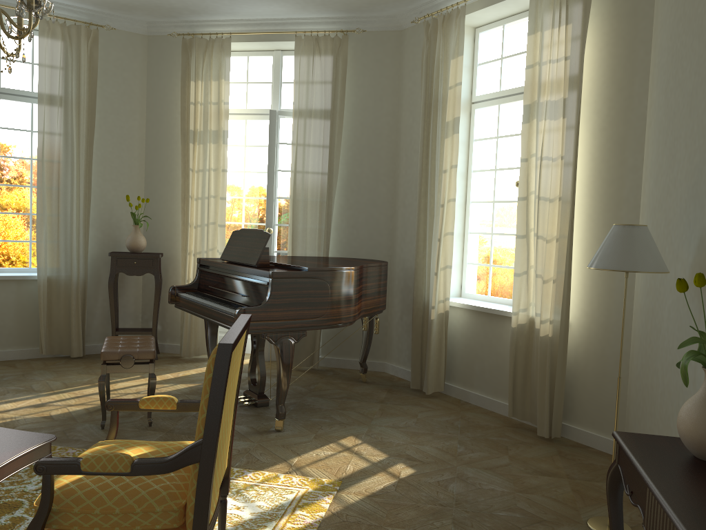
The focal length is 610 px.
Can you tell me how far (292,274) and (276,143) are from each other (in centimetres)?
264

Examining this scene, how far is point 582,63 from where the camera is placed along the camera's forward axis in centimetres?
420

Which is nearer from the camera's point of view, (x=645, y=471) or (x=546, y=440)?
(x=645, y=471)

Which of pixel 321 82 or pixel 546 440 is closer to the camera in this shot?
pixel 546 440

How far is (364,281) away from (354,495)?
2.05 metres

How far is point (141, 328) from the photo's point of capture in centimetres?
667

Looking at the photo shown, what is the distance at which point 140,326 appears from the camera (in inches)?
272

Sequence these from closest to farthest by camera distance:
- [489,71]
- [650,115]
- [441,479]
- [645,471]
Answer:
[645,471] → [441,479] → [650,115] → [489,71]

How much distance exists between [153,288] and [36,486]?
369cm

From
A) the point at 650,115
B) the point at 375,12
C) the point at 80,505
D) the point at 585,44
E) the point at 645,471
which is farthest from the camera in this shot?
the point at 375,12

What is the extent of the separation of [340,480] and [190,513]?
1.68 m

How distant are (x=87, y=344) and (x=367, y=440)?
379cm

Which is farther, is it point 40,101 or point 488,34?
point 40,101

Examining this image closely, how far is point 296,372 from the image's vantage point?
619 centimetres

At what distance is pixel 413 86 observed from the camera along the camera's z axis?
6018mm

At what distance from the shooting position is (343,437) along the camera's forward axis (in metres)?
4.33

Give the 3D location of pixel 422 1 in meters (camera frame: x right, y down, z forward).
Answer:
(0.65, -2.44, 5.67)

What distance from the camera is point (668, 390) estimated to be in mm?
3299

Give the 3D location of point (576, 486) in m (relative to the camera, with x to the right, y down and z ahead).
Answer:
(1.33, 1.32, 3.65)

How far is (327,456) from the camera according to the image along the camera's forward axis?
13.0ft

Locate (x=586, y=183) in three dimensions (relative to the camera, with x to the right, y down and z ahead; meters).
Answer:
(1.68, -0.59, 4.40)

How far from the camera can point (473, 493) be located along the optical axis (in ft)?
11.4

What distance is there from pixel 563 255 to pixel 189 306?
9.63 ft
